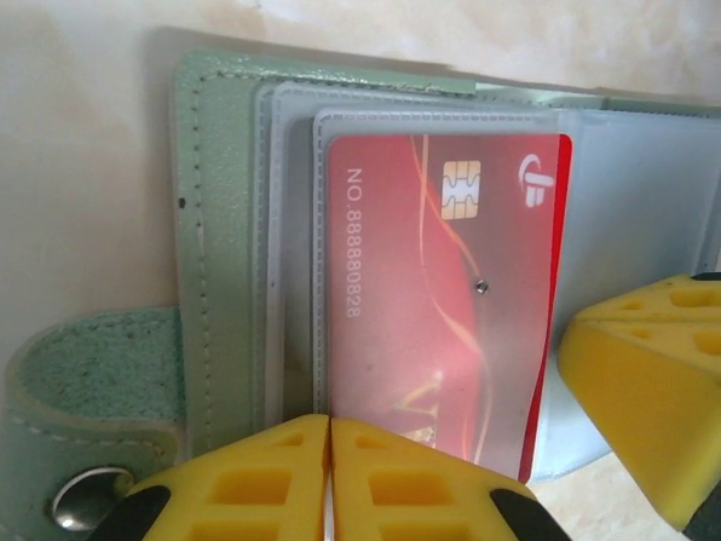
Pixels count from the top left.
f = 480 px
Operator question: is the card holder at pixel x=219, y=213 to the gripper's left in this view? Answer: Yes
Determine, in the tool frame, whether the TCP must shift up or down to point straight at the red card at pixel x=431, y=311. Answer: Up
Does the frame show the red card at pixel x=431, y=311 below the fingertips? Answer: No
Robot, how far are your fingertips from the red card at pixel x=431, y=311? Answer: 3.2 cm
